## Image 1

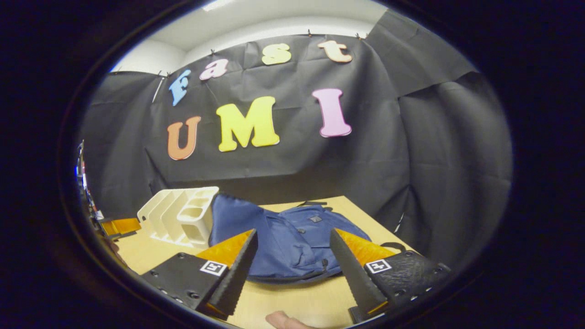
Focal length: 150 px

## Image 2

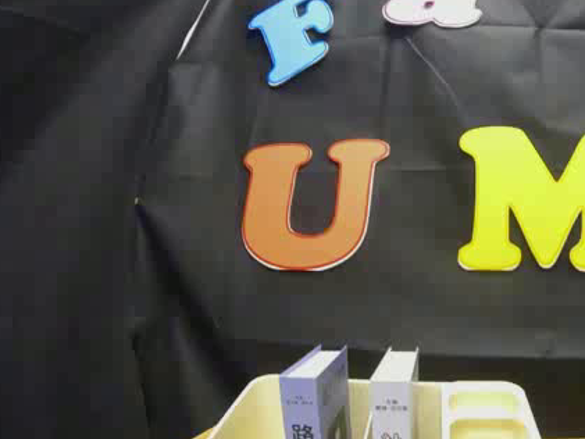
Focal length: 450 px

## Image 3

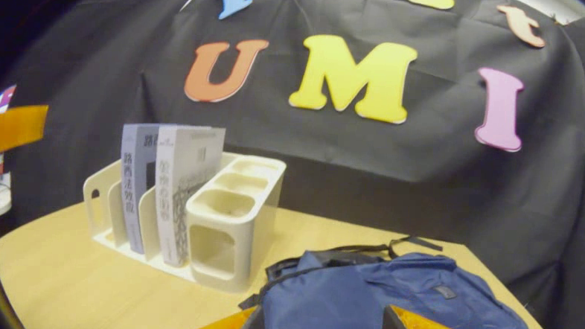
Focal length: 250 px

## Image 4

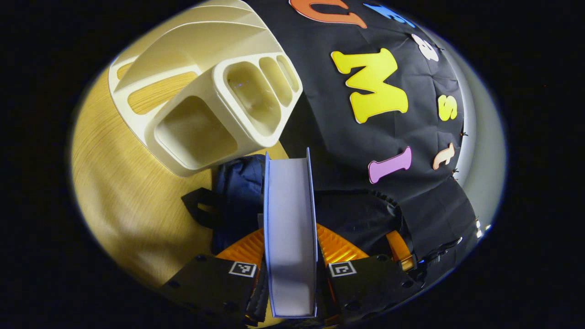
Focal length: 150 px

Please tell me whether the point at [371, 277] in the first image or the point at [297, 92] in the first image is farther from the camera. point at [297, 92] in the first image
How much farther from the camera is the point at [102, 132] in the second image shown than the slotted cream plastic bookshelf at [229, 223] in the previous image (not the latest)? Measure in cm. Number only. 64.2
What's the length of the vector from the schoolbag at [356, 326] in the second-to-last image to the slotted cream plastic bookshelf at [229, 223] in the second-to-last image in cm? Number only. 21.7
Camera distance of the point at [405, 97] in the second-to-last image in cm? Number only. 65.8
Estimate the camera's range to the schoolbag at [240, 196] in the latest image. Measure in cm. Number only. 21.4
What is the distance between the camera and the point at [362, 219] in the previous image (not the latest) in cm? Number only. 71.2
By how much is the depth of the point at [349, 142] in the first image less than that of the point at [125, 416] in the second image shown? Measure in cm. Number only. 15.2
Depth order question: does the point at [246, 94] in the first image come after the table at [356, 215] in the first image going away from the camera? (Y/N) Y
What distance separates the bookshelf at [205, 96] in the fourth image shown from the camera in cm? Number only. 8.0
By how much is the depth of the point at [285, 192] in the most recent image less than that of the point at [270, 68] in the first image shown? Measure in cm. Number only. 58.4
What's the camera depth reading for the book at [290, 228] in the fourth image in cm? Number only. 10.2
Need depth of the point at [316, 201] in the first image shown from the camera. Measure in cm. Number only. 81.1
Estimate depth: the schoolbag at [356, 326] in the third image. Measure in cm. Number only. 22.1
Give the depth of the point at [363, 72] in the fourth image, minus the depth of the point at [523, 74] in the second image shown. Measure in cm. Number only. -34.3
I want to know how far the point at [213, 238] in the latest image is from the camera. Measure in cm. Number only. 15.7
